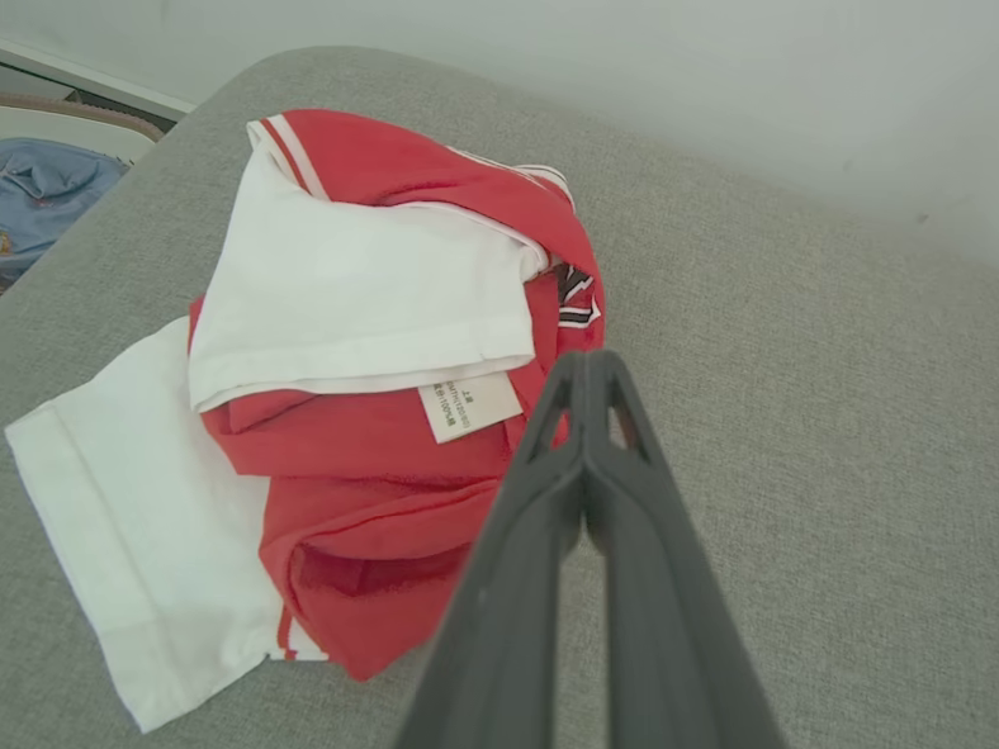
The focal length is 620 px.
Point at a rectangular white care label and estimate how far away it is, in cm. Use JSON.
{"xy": [468, 403], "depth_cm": 21.6}
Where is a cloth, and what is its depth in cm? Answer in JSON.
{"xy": [141, 498], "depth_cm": 21.0}
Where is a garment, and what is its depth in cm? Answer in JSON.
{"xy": [378, 492], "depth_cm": 19.9}
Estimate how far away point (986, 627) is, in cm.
23.5
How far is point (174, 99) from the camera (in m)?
0.658
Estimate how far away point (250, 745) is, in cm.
18.0
